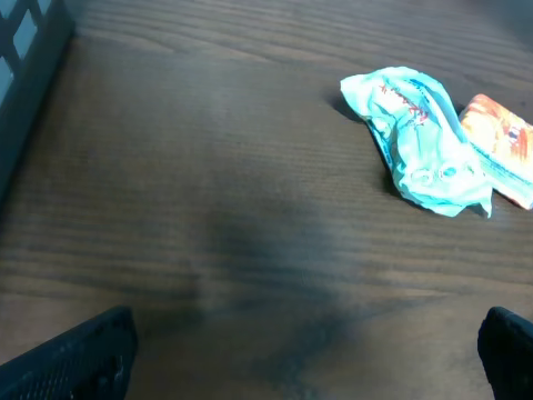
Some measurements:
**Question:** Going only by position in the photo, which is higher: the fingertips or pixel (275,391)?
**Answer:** the fingertips

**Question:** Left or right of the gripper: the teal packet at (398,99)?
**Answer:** right

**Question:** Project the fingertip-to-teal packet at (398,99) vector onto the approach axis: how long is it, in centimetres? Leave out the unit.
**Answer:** 15.9

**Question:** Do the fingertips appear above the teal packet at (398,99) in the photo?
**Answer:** no

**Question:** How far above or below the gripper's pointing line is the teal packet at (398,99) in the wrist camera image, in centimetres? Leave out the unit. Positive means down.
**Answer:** -3.0

